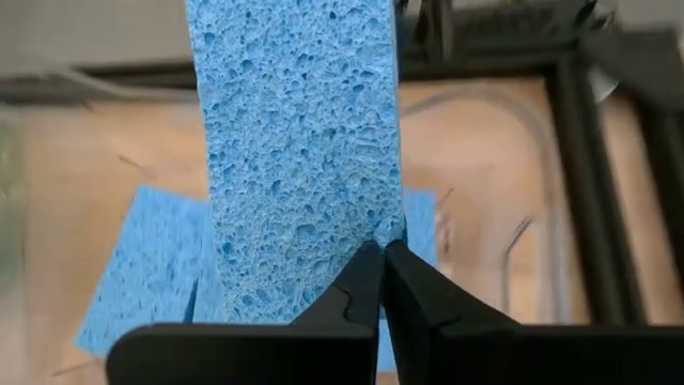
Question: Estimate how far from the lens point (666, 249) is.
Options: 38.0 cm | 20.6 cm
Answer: 20.6 cm

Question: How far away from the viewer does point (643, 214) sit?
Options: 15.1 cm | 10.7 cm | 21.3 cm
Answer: 21.3 cm

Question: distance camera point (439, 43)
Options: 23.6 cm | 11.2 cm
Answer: 23.6 cm

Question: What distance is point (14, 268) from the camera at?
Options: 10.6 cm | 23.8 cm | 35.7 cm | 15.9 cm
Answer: 23.8 cm

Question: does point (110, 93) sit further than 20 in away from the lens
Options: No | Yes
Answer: No

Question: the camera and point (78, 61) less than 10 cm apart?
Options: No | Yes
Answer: No

